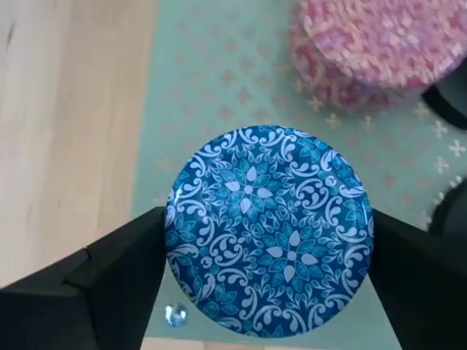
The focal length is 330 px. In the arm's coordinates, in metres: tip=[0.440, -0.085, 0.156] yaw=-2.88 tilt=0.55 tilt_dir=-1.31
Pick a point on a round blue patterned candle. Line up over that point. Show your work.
Round blue patterned candle: pixel (271, 220)
Where the gripper would land: (268, 221)
Gap right in the picture ~ -0.001 m
Gap up in the picture ~ 0.000 m
Picture right, in the arm's axes = (cos(yaw), sin(yaw)) = (cos(-2.88), sin(-2.88)) = (-0.966, -0.259)
Picture up, in the arm's axes = (-sin(yaw), cos(yaw)) = (0.259, -0.966)
Move = gap right * picture right + gap up * picture up = -0.001 * (-0.966, -0.259) + 0.000 * (0.259, -0.966) = (0.001, 0.000) m
Target = tip + move = (0.440, -0.085) + (0.001, 0.000) = (0.441, -0.085) m
Length of the move = sqrt(0.001**2 + 0.000**2) = 0.001 m
Lined up to begin with (within 0.02 m)? 0.001 < 0.02, so yes
